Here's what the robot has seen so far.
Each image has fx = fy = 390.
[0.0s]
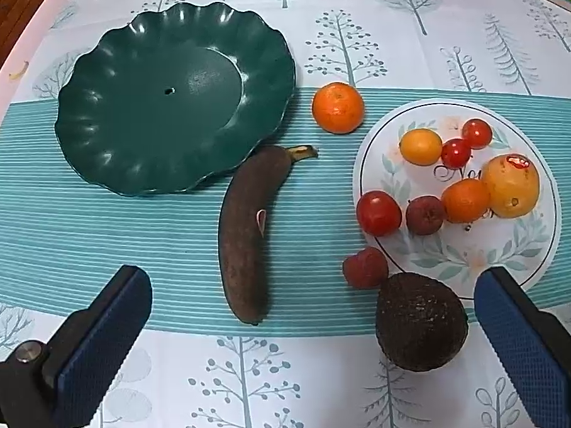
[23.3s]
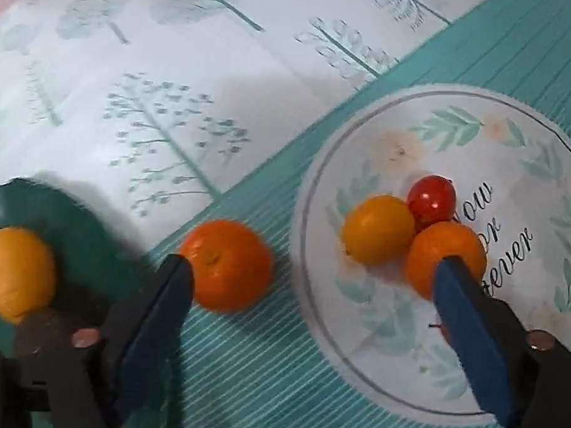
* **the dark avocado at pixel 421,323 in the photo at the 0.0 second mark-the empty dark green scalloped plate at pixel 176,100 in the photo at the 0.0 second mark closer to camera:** the dark avocado
